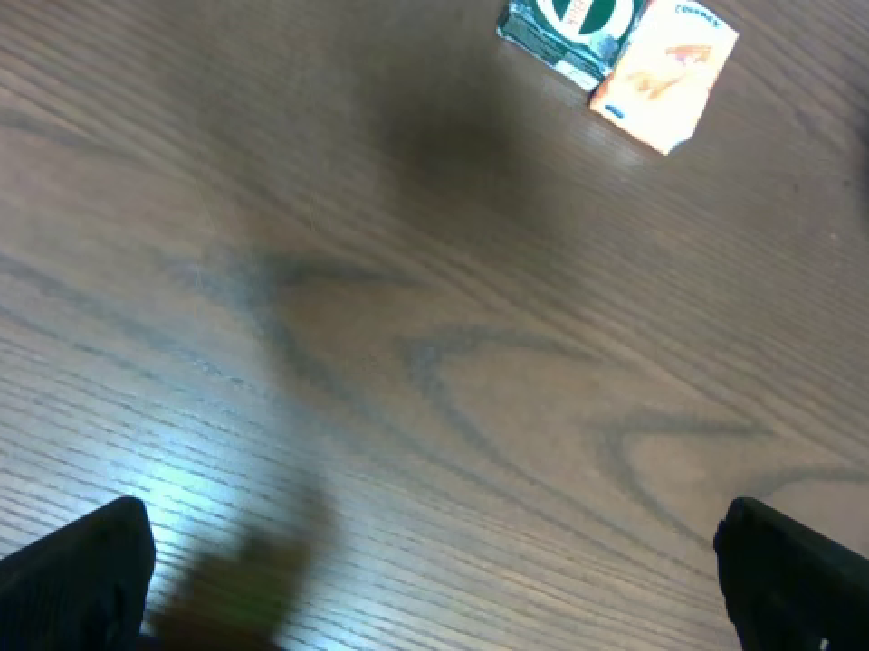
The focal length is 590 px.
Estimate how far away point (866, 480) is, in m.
0.353
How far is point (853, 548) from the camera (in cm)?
34.8
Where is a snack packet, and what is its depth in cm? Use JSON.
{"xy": [652, 96], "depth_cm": 29.7}
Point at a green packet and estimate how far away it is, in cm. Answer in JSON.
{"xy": [572, 33], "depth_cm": 29.2}
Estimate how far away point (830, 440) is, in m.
0.348
